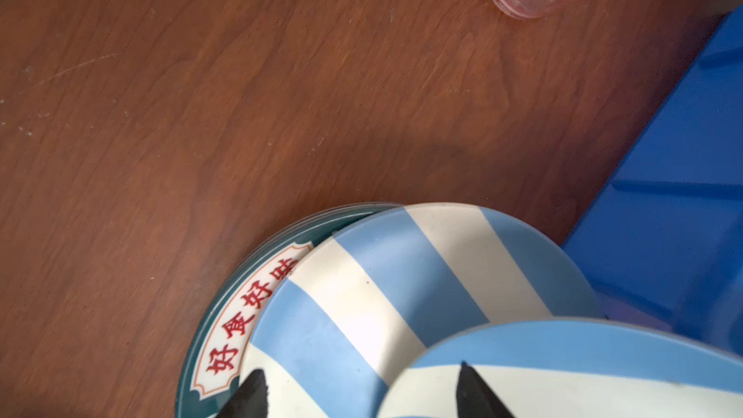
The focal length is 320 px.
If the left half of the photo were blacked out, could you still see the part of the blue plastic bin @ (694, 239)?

yes

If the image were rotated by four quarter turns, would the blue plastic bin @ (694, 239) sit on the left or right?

right

